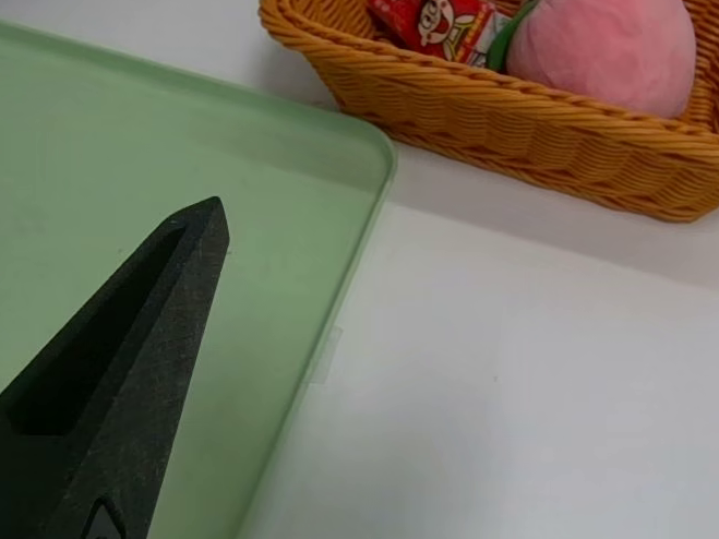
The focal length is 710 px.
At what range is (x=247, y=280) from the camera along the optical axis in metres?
0.36

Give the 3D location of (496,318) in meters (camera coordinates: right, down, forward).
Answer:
(0.069, 0.024, 0.350)

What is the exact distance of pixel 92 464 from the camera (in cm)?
7.4

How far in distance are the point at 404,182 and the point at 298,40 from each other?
0.10 m

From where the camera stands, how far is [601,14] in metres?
0.35

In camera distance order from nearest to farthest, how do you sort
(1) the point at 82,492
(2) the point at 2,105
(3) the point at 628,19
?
(1) the point at 82,492, (3) the point at 628,19, (2) the point at 2,105

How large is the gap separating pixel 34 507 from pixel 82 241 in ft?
1.05

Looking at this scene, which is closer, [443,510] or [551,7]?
[443,510]

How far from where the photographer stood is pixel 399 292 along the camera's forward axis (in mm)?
357

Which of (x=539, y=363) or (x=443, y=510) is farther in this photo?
(x=539, y=363)

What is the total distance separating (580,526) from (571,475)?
22mm

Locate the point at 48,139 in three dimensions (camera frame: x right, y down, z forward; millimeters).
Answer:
(-169, -72, 405)

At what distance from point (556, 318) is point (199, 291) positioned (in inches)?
10.75

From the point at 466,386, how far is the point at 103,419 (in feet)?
0.87

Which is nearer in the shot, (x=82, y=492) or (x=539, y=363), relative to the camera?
(x=82, y=492)

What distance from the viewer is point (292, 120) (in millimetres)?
416

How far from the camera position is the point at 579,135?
0.33 m

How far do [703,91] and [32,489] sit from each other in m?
0.47

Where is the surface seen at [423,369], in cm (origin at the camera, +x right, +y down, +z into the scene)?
(3.1, 4.7, 33.3)

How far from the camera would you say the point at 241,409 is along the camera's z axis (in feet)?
1.05

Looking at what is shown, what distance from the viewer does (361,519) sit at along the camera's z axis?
0.963 feet

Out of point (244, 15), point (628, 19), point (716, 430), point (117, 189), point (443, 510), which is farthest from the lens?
point (244, 15)

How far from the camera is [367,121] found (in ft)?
1.32
